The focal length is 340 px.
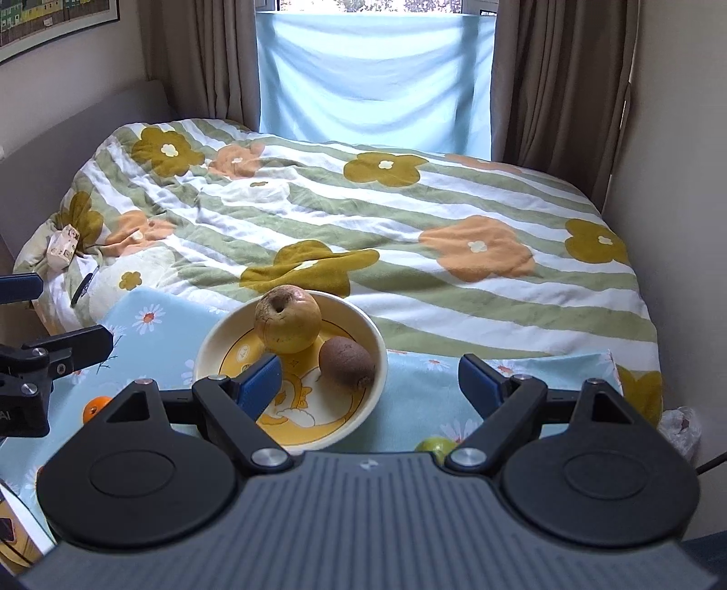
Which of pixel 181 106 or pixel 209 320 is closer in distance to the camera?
pixel 209 320

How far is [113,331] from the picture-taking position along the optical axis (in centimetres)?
37.9

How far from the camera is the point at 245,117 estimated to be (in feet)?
4.888

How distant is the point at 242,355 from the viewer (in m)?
0.357

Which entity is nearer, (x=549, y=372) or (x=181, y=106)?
(x=549, y=372)

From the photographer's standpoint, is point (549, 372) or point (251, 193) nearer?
point (549, 372)

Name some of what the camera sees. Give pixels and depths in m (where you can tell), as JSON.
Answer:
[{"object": "brown kiwi", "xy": [346, 363], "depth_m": 0.313}, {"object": "striped flower quilt", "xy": [409, 218], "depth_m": 0.889}, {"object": "cloth-covered table", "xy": [150, 336], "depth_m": 0.379}, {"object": "cream bowl", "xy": [214, 345], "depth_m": 0.341}, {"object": "green fruit", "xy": [436, 445]}, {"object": "white plastic bag", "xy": [682, 427]}]

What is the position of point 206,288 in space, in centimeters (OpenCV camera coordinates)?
(-36.2, 1.8, 70.2)

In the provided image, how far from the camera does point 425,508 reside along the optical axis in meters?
0.044

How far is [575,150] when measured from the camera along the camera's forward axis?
1.113 meters

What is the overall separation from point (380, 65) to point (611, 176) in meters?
1.081

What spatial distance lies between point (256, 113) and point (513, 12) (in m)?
1.268

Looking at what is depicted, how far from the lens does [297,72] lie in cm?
135.9

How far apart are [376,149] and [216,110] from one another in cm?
87.6

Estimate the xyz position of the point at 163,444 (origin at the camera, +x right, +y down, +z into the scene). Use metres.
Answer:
(-0.042, 0.034, 0.054)

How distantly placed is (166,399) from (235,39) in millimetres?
1654

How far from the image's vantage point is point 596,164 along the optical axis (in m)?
1.085

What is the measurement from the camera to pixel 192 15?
1.025 meters
